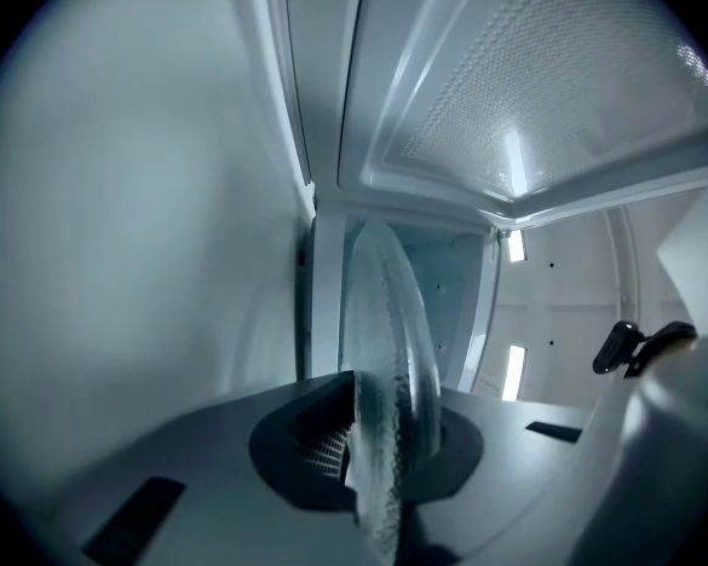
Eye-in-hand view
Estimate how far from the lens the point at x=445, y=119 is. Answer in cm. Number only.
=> 6.6
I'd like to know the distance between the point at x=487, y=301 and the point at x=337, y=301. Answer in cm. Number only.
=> 19.0
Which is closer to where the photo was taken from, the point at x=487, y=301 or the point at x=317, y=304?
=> point at x=317, y=304
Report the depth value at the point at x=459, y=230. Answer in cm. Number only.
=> 18.8
